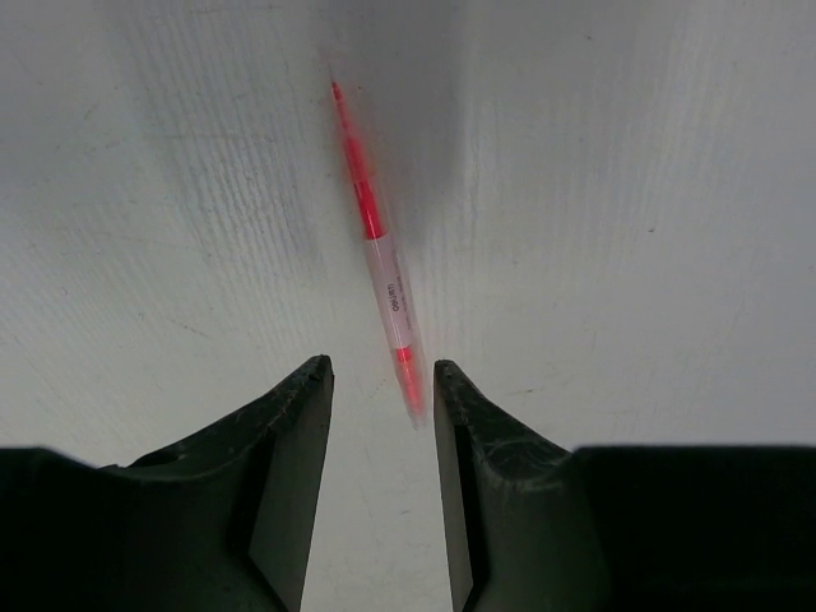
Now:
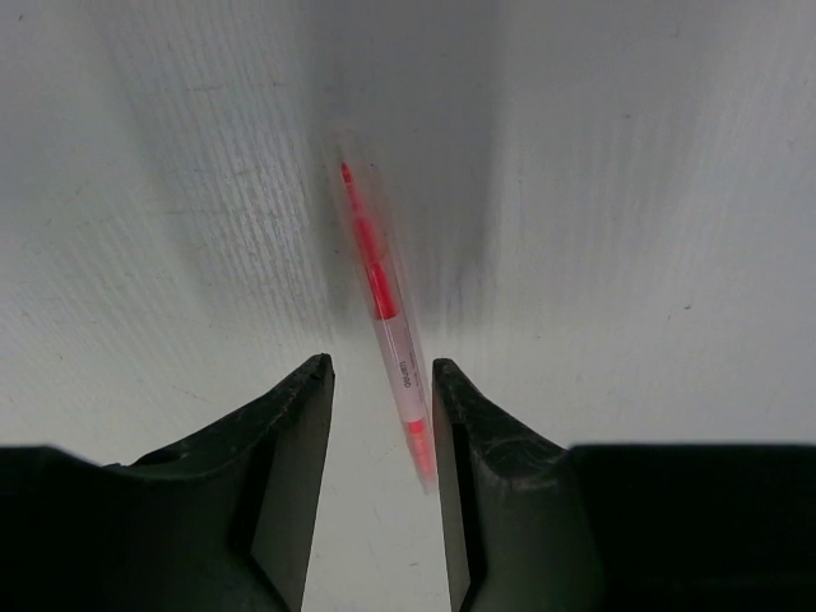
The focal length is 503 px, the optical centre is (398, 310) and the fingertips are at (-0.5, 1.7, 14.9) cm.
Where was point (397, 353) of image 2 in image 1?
[385, 275]
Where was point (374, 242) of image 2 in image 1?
[362, 163]
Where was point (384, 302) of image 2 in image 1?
[372, 223]
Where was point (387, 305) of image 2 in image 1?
[375, 227]
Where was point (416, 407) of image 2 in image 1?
[404, 333]
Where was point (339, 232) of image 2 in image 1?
[331, 156]
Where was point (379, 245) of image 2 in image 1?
[367, 165]
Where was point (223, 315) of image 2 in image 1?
[222, 243]
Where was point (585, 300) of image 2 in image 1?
[558, 223]
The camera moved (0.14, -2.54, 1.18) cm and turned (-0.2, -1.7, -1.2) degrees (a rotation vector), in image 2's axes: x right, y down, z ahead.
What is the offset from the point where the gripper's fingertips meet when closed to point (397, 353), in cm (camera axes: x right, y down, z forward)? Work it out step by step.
In image 1: (385, 275)
Lens distortion: small
Corrected for the turn = (385, 275) rotated by (0.2, 1.7, 1.2) degrees = (401, 273)
Shift in y = 273 − 353 = -80 px
Pixels from centre = 273 − 310 = -37 px
Depth = (focal length × move down − pixels from centre × move ahead) ÷ shift = (503 × (-2.54) − (-37) × 1.18) ÷ (-80) = (-1277.62 − (-43.66)) ÷ (-80) = -1233.96 ÷ (-80) = 15.4 cm
Right of the camera = (x − centre x) × depth ÷ focal length = (397 − 398) × 15.4 ÷ 503 = 0.0 cm
Down from the camera = (y − centre y) × depth ÷ focal length = (353 − 310) × 15.4 ÷ 503 = 1.3 cm
From the fingertips = (right, down, depth) − fingertips = (0.0, 1.3, 15.4) − (-0.5, 1.7, 14.9) = (0.5, -0.4, 0.5) cm
Is that point where the fingertips would close? maybe
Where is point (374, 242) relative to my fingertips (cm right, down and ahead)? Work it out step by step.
In image 1: (362, 163)
Lens distortion: small
Corrected for the turn = (362, 163) rotated by (0.2, 1.7, 1.2) degrees = (380, 161)
Shift in y = 161 − 242 = -81 px
Pixels from centre = 161 − 310 = -149 px
Depth = (focal length × move down − pixels from centre × move ahead) ÷ shift = (503 × (-2.54) − (-149) × 1.18) ÷ (-81) = (-1277.62 − (-175.82)) ÷ (-81) = -1101.8 ÷ (-81) = 13.6 cm
Right of the camera = (x − centre x) × depth ÷ focal length = (374 − 398) × 13.6 ÷ 503 = -0.6 cm
Down from the camera = (y − centre y) × depth ÷ focal length = (242 − 310) × 13.6 ÷ 503 = -1.8 cm
From the fingertips = (right, down, depth) − fingertips = (-0.6, -1.8, 13.6) − (-0.5, 1.7, 14.9) = (-0.1, -3.5, -1.3) cm
Is that point where the fingertips would close? no
